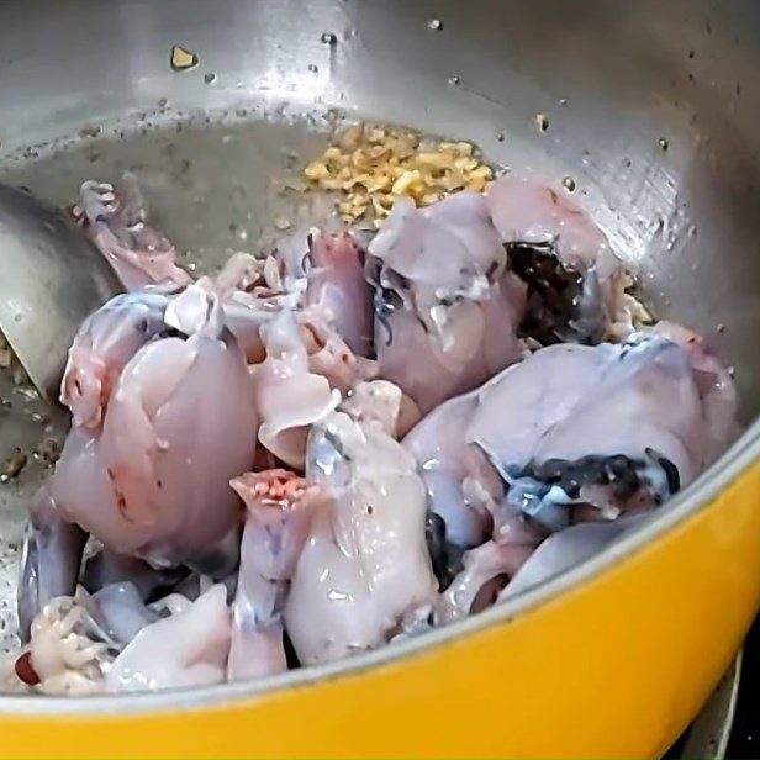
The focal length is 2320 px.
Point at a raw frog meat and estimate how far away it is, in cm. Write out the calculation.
Pixel: (167, 447)
Endpoints: (127, 553), (218, 301)
Size in pixels = √((218 − 127)² + (553 − 301)²) = 268 px
True size ≈ 7.5 cm
Depth = focal length × true size / size in pixels = 2320 × 7.5 / 268 = 64.9 cm
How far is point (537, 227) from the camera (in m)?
0.722
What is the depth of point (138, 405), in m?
0.642
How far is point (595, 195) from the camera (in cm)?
81.2
